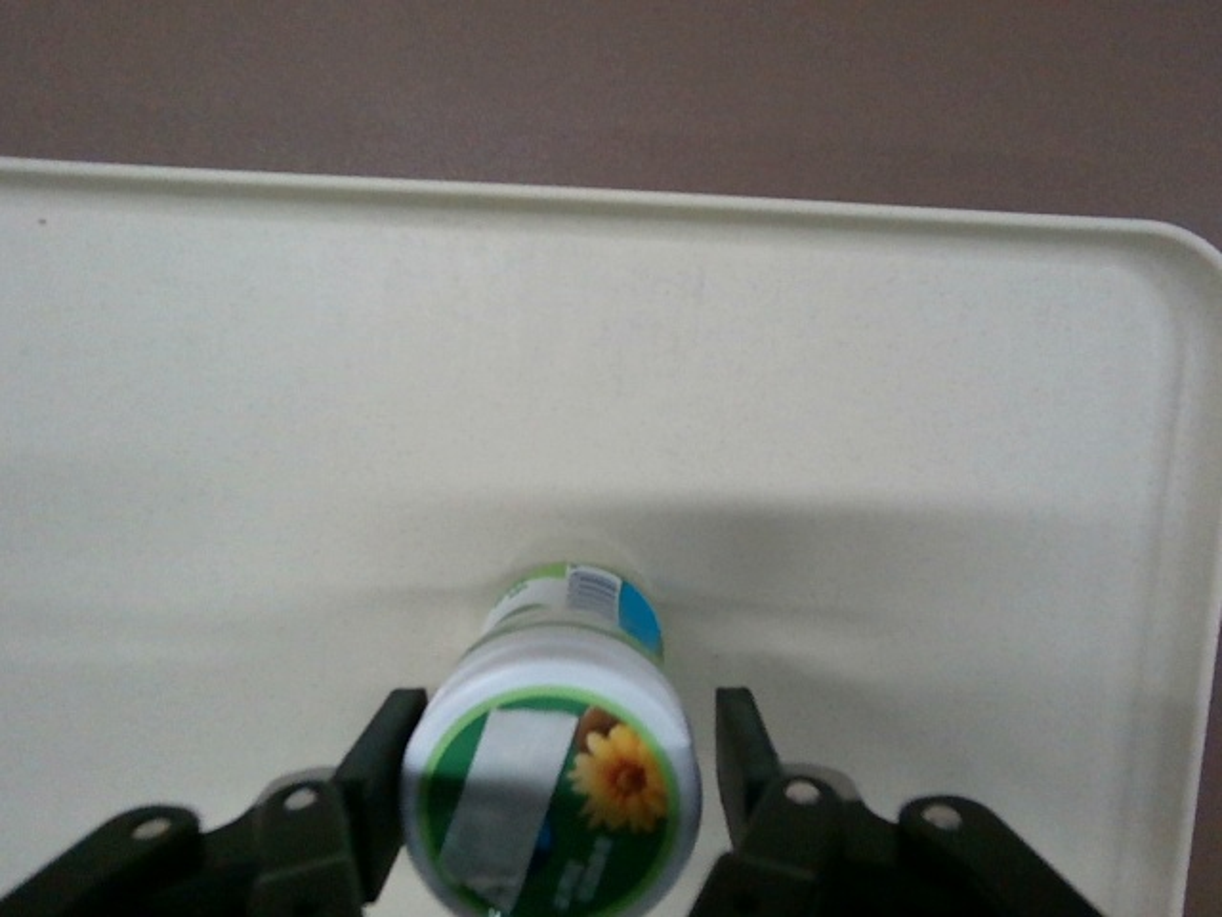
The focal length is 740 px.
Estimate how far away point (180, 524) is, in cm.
20.7
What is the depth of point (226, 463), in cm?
20.5
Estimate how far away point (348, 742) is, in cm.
21.3
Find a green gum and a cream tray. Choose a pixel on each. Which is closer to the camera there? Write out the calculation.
Green gum: at (554, 801), depth: about 12.7 cm
Cream tray: at (287, 344), depth: about 20.2 cm
Depths: 12.7 < 20.2
Answer: green gum
